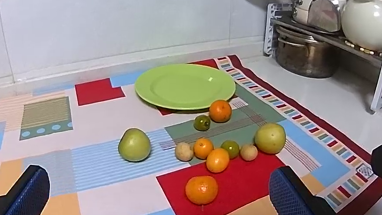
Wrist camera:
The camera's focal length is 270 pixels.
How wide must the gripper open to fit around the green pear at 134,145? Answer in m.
0.047 meters
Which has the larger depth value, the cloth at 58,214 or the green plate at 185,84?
the green plate
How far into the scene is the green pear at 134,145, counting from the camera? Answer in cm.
37.7 centimeters
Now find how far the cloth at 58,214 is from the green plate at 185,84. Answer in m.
0.406 meters
